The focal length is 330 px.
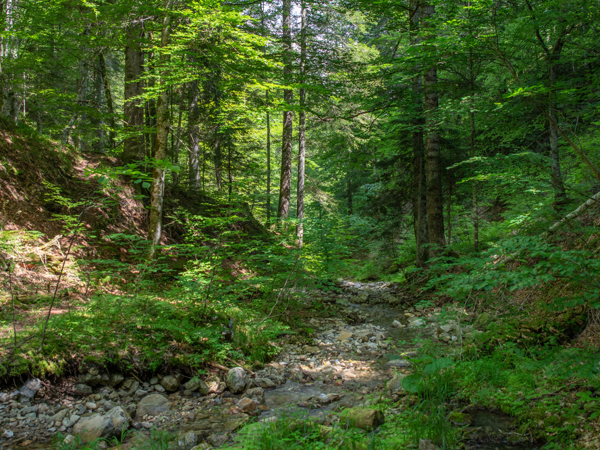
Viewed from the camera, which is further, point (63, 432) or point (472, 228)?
point (472, 228)

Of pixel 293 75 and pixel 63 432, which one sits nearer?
pixel 63 432

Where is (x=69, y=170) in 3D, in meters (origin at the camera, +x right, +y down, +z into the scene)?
(-5.56, -1.32, 7.85)

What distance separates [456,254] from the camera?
364 inches

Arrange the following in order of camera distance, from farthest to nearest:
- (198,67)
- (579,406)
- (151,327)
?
(198,67)
(151,327)
(579,406)

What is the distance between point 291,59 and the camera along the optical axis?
9.80 m

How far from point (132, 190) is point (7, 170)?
271 cm

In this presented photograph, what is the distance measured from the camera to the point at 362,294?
1076 centimetres

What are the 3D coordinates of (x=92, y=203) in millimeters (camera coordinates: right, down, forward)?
(-3259, -338, 5097)

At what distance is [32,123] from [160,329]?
14.0m

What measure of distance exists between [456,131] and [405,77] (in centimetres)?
538

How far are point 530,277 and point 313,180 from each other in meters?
12.6

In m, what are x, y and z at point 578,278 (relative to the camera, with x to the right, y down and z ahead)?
(2.27, 0.44, 2.72)

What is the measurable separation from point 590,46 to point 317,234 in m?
6.65

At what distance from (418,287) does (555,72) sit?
6.70 m

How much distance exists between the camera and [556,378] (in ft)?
11.8

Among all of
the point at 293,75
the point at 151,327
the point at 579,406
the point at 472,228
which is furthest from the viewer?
the point at 472,228

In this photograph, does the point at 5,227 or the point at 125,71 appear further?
the point at 125,71

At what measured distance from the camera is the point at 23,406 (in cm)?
360

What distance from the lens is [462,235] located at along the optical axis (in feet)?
44.6

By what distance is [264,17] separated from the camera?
1161 centimetres

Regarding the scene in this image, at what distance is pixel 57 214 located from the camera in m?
6.44

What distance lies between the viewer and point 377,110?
31.6 ft
